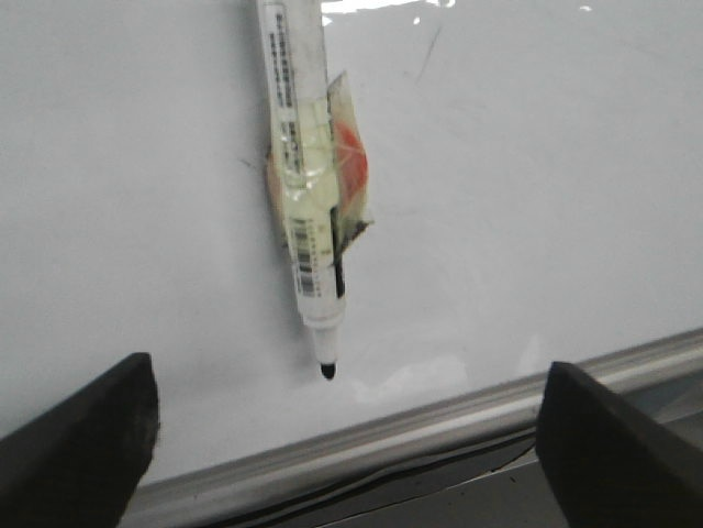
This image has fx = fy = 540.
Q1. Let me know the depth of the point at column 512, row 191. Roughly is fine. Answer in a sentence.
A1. It's 18 cm away.

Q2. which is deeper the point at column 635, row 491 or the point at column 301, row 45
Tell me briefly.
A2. The point at column 301, row 45, by depth.

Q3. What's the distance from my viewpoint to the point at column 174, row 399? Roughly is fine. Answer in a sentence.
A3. I'd say 18 cm.

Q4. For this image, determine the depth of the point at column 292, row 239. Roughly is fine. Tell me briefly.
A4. Roughly 15 cm.

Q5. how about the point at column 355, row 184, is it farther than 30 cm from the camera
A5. no

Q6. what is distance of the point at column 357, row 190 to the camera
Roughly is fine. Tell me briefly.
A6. Somewhere near 16 cm.

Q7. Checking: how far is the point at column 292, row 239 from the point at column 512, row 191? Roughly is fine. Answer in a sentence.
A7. That's roughly 8 cm.

